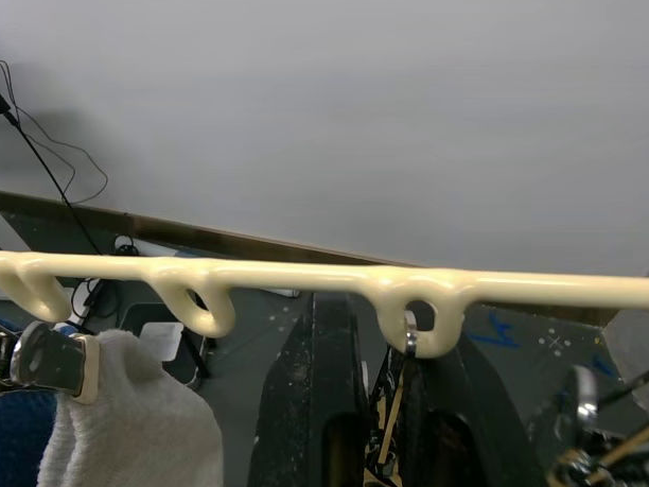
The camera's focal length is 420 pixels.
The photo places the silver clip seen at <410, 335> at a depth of 72 mm.
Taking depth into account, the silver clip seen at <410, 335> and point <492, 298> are 15 mm apart.
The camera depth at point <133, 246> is 1177 mm.
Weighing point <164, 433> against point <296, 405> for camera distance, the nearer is point <296, 405>.
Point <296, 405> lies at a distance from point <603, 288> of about 51 mm.
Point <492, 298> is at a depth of 66 mm.
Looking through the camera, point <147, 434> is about 167 mm away.
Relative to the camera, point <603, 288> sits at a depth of 64 mm.
